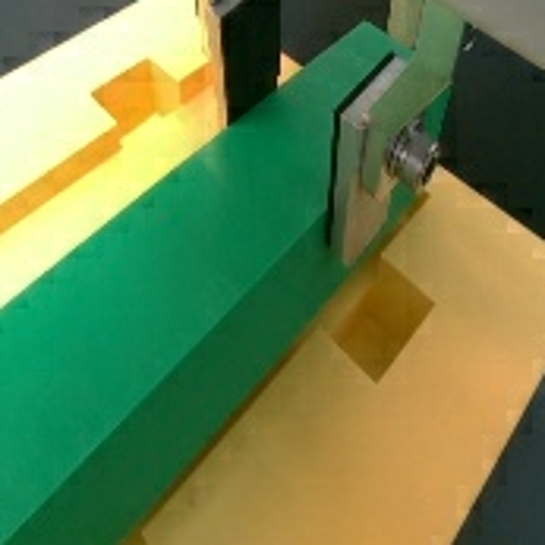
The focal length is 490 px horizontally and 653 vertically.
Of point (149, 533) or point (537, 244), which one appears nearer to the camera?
point (149, 533)

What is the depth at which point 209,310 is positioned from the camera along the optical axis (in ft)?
0.359

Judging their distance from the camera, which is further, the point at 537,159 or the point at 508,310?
the point at 537,159

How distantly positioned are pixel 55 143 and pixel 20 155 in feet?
0.045

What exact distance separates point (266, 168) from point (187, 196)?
0.022 meters

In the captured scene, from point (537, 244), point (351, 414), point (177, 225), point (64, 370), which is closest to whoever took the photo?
point (64, 370)

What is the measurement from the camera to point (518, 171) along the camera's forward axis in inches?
9.60

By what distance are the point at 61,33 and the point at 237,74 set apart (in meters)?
0.259

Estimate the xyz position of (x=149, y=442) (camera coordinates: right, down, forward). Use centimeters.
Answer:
(-2.7, 2.8, 10.6)

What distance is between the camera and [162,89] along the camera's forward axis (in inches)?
9.31

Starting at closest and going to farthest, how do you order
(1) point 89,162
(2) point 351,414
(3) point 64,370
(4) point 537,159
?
1. (3) point 64,370
2. (2) point 351,414
3. (1) point 89,162
4. (4) point 537,159

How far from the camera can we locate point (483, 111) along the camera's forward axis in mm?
246

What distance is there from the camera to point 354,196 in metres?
0.118

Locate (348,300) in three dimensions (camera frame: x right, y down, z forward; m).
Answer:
(0.027, 0.008, 0.175)

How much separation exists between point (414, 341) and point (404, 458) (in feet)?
0.102

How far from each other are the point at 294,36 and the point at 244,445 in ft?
0.774

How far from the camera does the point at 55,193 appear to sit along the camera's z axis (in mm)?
199

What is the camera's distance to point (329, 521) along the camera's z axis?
0.127m

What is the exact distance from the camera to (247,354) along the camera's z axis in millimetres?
124

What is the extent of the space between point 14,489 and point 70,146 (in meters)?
0.136

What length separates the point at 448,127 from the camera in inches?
10.31

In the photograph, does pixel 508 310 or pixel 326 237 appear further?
pixel 508 310

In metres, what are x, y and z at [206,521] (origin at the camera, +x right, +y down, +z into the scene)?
(-0.017, 0.049, 0.127)
